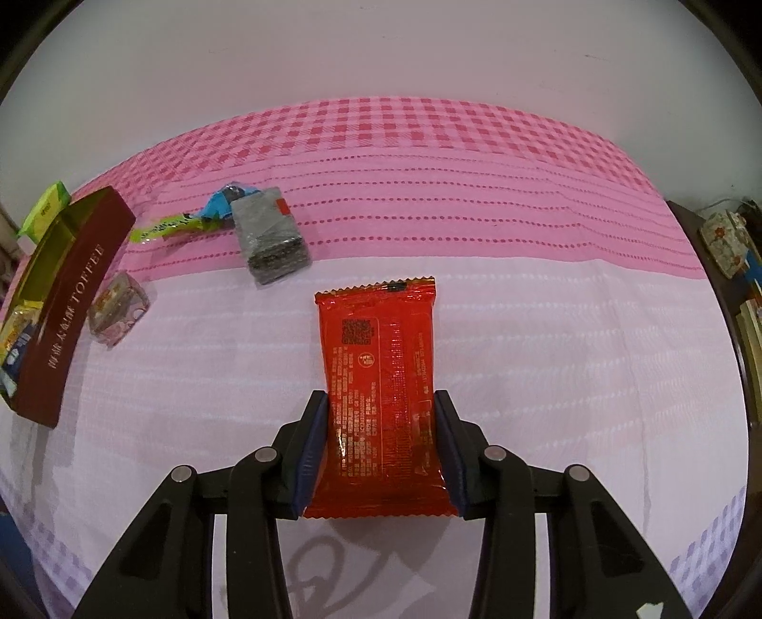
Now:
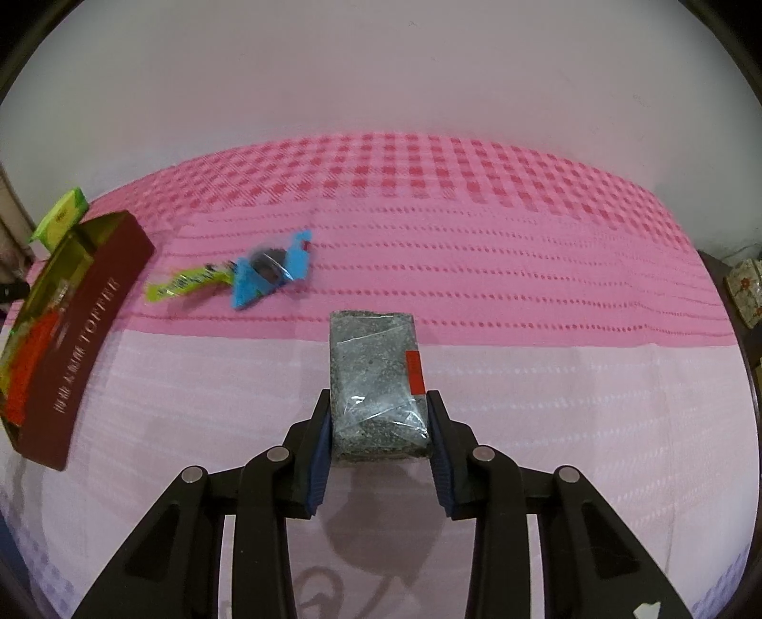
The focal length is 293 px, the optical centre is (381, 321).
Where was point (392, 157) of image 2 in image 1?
[344, 117]
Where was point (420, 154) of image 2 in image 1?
[371, 113]
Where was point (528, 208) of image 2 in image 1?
[470, 149]
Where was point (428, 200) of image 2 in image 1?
[373, 148]
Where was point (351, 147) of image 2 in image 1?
[308, 113]
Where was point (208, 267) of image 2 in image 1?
[184, 215]
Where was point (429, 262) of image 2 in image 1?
[369, 195]
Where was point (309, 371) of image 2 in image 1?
[263, 287]
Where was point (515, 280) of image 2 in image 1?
[449, 204]
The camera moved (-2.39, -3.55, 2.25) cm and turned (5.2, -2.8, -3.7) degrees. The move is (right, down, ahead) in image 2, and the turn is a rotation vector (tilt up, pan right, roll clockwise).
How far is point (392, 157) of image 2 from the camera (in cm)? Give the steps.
Match in image 1: (344, 117)
Lens distortion: too large to triangulate
Depth by eye ≈ 26.1 cm
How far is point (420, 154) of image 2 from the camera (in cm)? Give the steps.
Match in image 1: (371, 113)
Lens distortion: too large to triangulate
Depth by eye ≈ 26.4 cm
